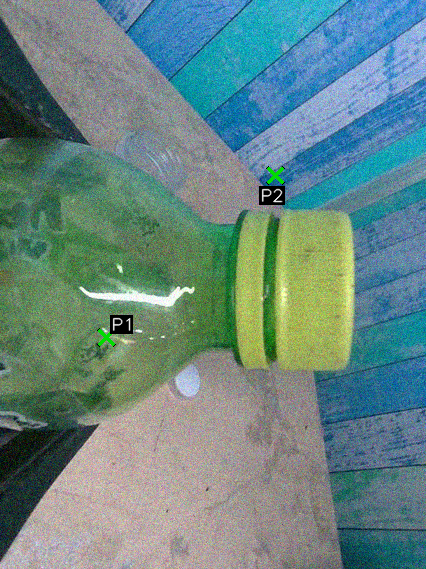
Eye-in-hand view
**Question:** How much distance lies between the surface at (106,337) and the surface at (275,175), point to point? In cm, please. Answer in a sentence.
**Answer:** The surface at (106,337) and the surface at (275,175) sit about 77.7 cm from each other.

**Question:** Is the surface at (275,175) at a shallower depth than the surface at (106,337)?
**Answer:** no

